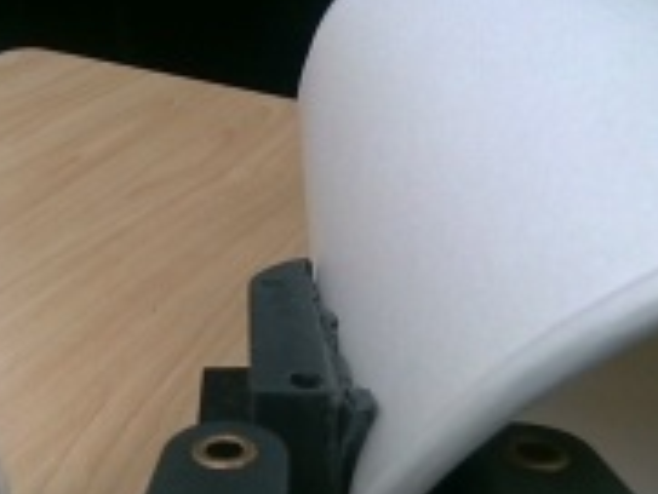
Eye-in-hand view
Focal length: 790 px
Q1. Between the spot at pixel <96, 27> and the spot at pixel <598, 343>, what's closest to the camera?
A1. The spot at pixel <598, 343> is closer to the camera.

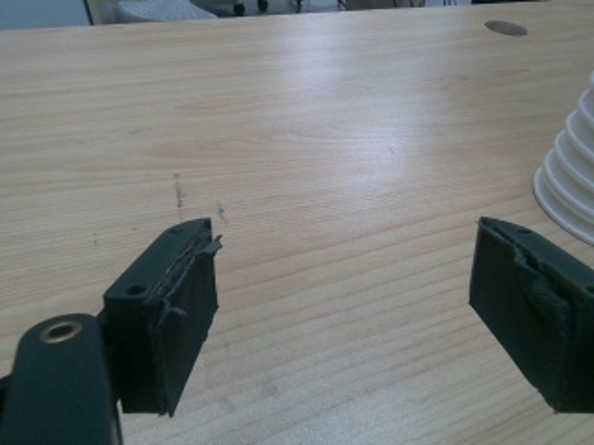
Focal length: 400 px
Q2. Between the spot at pixel <208, 303> and the spot at pixel <568, 358>, what's closest to the camera?
A2. The spot at pixel <568, 358> is closer to the camera.

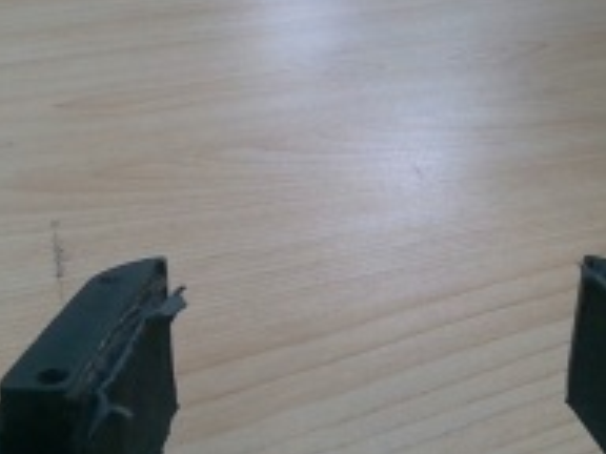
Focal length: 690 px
Q3. Between the spot at pixel <500, 433> and the spot at pixel <471, 70>, what's closest to the camera?
A3. The spot at pixel <500, 433> is closer to the camera.

